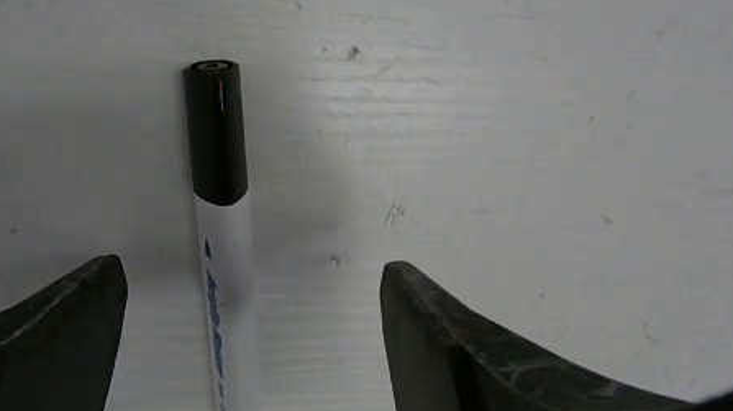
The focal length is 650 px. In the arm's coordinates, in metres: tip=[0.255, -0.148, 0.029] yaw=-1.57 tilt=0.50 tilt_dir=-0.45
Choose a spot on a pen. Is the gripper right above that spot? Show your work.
Pen: at (217, 171)
Going straight down, the gripper lands at: (241, 252)
Gap right in the picture ≈ -0.005 m
Gap up in the picture ≈ 0.023 m
Picture right, in the arm's axes = (cos(yaw), sin(yaw)) = (cos(-1.57), sin(-1.57)) = (0.001, -1.000)
Picture up, in the arm's axes = (-sin(yaw), cos(yaw)) = (1.000, 0.001)
Move = gap right × picture right + gap up × picture up = -0.005 × (0.001, -1.000) + 0.023 × (1.000, 0.001) = (0.023, 0.005) m
New position = tip + move = (0.255, -0.148) + (0.023, 0.005) = (0.278, -0.143) m
Length of the move = √(0.023² + 0.005²) = 0.024 m
Lined up (within 0.02 m)? 0.024 ≥ 0.02, so no
